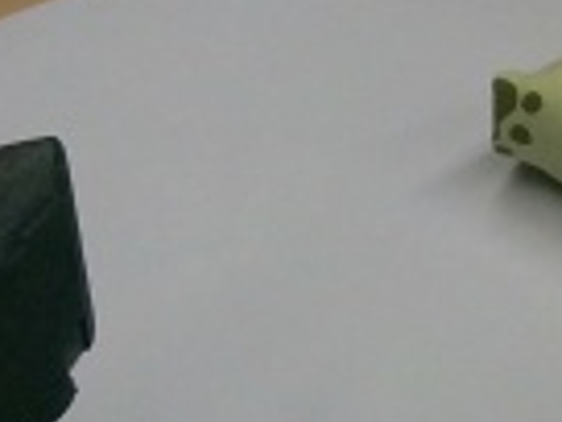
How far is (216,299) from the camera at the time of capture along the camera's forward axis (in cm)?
27.9

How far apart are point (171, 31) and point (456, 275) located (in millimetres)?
209

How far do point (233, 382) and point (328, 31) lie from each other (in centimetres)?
20.9

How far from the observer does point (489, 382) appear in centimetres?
24.0

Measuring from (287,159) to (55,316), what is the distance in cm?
25.0

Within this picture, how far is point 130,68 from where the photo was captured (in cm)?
40.0

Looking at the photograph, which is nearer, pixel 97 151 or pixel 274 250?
pixel 274 250

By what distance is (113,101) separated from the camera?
378mm

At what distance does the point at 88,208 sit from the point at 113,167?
23 mm

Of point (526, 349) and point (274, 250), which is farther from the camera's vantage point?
point (274, 250)

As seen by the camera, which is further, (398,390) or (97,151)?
(97,151)

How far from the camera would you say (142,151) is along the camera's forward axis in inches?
13.69

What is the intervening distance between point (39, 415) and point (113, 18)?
1.237 ft

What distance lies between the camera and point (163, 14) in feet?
1.445

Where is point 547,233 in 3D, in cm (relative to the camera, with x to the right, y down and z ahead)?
(8.8, 0.8, 28.8)

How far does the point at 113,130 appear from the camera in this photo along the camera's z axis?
360 millimetres

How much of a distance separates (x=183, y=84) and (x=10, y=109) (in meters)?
0.067

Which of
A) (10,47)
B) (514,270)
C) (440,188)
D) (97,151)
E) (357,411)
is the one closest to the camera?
(357,411)

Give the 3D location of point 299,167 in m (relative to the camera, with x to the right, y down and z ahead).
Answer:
(0.008, -0.016, 0.329)

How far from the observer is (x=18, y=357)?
0.082 meters

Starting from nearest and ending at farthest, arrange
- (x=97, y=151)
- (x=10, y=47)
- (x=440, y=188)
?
(x=440, y=188) < (x=97, y=151) < (x=10, y=47)

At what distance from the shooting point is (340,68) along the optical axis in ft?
1.267

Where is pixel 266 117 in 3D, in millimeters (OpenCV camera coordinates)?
(-4, -36, 358)
